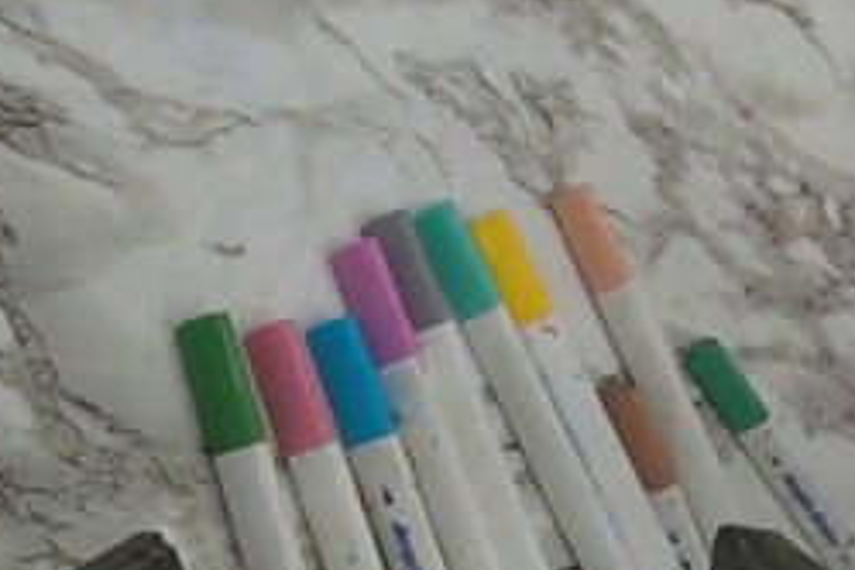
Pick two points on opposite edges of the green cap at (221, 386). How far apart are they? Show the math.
Actual size ≈ 3.0 cm
Endpoints: (202, 316), (238, 448)
Apparent size = √((238 - 202)² + (448 - 316)²) = 137 px
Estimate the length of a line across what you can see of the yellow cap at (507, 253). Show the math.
Actual size ≈ 3.1 cm
Endpoints: (488, 213), (539, 322)
Apparent size = √((539 - 488)² + (322 - 213)²) = 120 px
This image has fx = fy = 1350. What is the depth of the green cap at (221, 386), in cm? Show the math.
Distance from the camera = focal length × actual size / apparent size = 1350 × 3.0 / 137 = 29.6 cm
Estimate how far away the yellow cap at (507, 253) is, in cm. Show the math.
Distance from the camera = focal length × actual size / apparent size = 1350 × 3.1 / 120 = 34.9 cm
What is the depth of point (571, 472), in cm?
35.8
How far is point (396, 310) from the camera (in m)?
0.326
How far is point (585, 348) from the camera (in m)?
0.383
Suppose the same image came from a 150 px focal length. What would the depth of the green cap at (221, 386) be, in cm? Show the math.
Distance from the camera = focal length × actual size / apparent size = 150 × 3.0 / 137 = 3.3 cm
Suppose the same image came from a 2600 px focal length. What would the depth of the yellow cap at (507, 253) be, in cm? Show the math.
Distance from the camera = focal length × actual size / apparent size = 2600 × 3.1 / 120 = 67.2 cm
